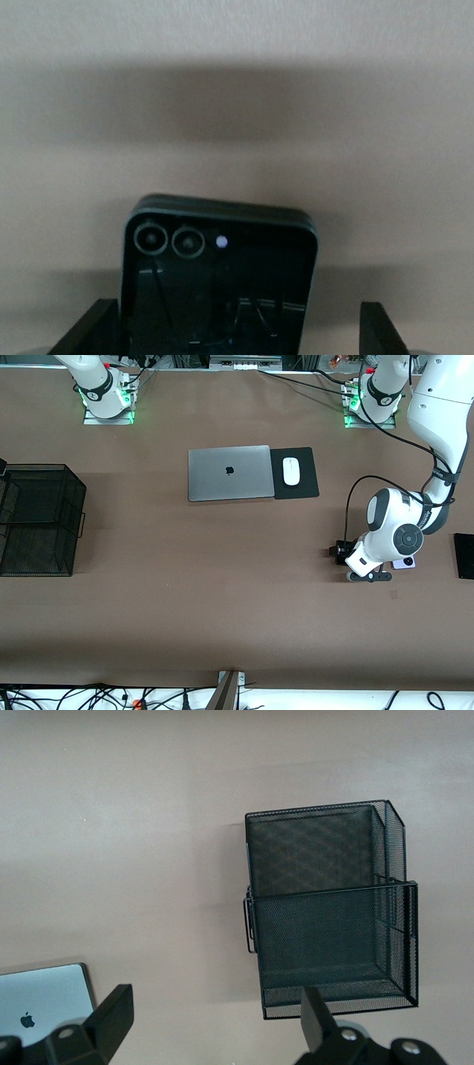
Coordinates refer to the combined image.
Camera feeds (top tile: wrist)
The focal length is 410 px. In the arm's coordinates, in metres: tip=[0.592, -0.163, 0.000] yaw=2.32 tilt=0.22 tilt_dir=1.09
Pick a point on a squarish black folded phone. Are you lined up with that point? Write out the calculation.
Squarish black folded phone: pixel (216, 309)
Spot straight below the gripper: (241, 309)
Error right in the image ≈ -0.008 m
Error up in the image ≈ 0.009 m
Image right, in the arm's axes = (cos(yaw), sin(yaw)) = (cos(2.32), sin(2.32)) = (-0.681, 0.732)
Image up, in the arm's axes = (-sin(yaw), cos(yaw)) = (-0.732, -0.681)
Move = error right · image right + error up · image up = -0.008 · (-0.681, 0.732) + 0.009 · (-0.732, -0.681) = (-0.001, -0.012) m
New position = tip + move = (0.592, -0.163) + (-0.001, -0.012) = (0.591, -0.175) m
Distance to move = √((-0.001)² + (-0.012)²) = 0.012 m
Lined up (within 0.02 m)? 0.012 < 0.02, so yes
